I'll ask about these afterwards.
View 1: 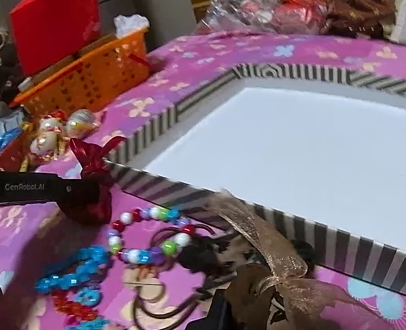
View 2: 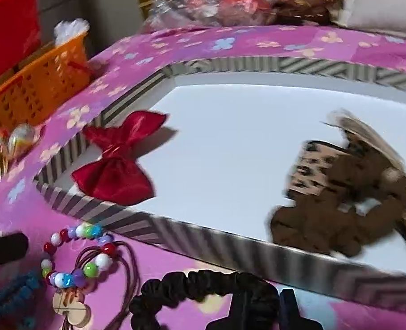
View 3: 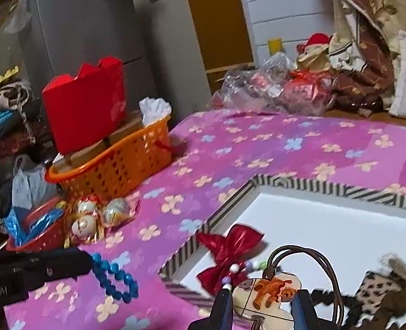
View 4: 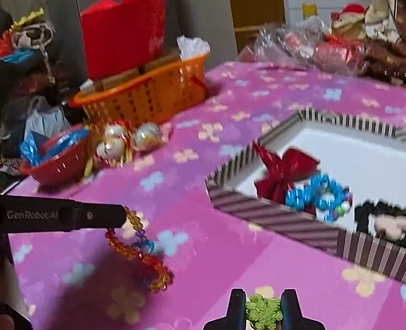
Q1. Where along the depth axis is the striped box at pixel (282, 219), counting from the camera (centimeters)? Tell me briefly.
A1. The striped box at pixel (282, 219) sits about 22.9 centimeters away.

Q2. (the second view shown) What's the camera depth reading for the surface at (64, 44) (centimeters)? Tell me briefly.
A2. Somewhere near 47.4 centimeters.

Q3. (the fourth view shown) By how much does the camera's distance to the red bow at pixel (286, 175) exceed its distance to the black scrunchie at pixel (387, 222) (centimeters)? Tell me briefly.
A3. 8.6 centimeters, approximately.

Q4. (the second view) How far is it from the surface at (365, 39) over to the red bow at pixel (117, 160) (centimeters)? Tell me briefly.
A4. Looks like 47.2 centimeters.

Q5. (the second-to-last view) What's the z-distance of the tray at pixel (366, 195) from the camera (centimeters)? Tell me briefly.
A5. Its depth is about 31.9 centimeters.

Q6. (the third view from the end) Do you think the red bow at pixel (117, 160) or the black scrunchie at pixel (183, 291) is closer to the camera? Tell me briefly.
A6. The black scrunchie, it seems.

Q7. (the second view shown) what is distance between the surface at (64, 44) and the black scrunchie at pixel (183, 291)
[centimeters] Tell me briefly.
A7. Somewhere around 54.5 centimeters.

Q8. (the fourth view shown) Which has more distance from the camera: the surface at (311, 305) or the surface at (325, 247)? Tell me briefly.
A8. The surface at (325, 247) is further away.

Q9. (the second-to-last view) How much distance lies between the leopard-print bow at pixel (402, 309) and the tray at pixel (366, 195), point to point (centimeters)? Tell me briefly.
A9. About 18.1 centimeters.

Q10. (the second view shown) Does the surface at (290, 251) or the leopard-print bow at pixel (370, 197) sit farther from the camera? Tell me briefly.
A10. That's the leopard-print bow at pixel (370, 197).

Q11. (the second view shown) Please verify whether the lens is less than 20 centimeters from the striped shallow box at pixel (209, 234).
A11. Yes

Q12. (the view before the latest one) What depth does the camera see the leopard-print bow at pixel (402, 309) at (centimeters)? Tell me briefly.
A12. It's roughly 16.6 centimeters from the lens.

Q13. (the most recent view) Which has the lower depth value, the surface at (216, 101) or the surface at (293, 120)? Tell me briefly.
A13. The surface at (293, 120) is nearer.

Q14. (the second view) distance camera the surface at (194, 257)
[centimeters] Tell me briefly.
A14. Maybe 14.6 centimeters.

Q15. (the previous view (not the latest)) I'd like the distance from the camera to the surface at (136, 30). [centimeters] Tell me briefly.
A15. Roughly 141.3 centimeters from the viewpoint.

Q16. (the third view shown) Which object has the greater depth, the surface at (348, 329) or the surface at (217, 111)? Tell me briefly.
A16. the surface at (217, 111)

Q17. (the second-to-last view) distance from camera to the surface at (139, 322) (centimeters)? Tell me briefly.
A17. It's roughly 27.9 centimeters from the lens.

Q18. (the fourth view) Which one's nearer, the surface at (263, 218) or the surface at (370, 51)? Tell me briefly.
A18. Going with the surface at (263, 218).

